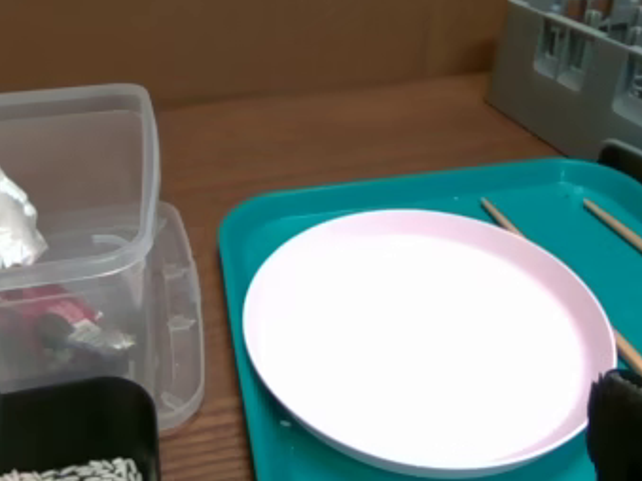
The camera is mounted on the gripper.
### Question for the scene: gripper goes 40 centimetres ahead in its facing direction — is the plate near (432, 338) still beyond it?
nope

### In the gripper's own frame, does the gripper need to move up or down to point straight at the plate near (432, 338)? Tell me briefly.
It's down.

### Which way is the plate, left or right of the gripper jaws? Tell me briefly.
Right, as far as I can tell.

